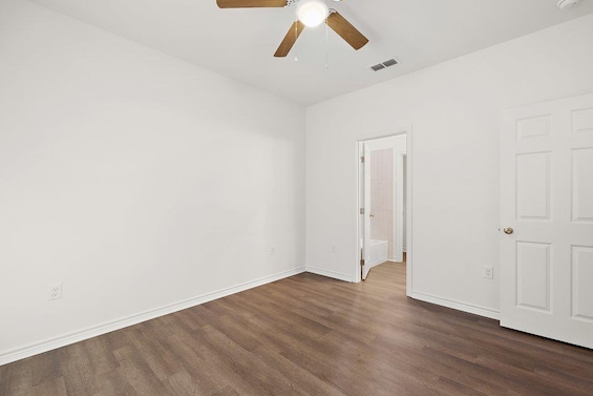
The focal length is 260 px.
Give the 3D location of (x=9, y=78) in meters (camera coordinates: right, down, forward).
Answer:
(-2.22, -0.93, 2.10)

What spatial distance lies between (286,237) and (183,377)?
2523mm

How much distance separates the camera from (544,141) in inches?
91.9

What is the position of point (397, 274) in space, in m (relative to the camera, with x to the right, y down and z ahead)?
(1.67, 1.27, 4.24)

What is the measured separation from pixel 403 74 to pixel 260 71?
1.81 meters

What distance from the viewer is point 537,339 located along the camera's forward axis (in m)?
2.24

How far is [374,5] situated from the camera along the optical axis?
2142 millimetres

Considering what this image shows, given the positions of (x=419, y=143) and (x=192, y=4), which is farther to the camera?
(x=419, y=143)

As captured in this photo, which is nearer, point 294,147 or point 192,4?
point 192,4

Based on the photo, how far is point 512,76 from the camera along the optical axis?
2.57 metres

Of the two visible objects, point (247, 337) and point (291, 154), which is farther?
point (291, 154)

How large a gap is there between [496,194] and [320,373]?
7.97ft

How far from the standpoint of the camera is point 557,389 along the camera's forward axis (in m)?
1.64

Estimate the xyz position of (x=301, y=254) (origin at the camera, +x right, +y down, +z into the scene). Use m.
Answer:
(0.09, 0.98, 4.44)

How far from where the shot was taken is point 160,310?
111 inches

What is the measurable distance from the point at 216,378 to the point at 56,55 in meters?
2.93

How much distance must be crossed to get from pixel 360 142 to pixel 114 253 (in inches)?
131

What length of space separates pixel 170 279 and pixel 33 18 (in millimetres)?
2582

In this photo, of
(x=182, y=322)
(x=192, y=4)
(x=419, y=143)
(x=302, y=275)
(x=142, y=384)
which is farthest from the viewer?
(x=302, y=275)

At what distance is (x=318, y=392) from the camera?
5.46 feet

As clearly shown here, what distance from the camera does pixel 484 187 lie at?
8.94 ft

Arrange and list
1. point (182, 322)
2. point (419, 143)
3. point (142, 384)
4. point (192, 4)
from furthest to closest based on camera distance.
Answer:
1. point (419, 143)
2. point (182, 322)
3. point (192, 4)
4. point (142, 384)

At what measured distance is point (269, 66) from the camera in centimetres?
318
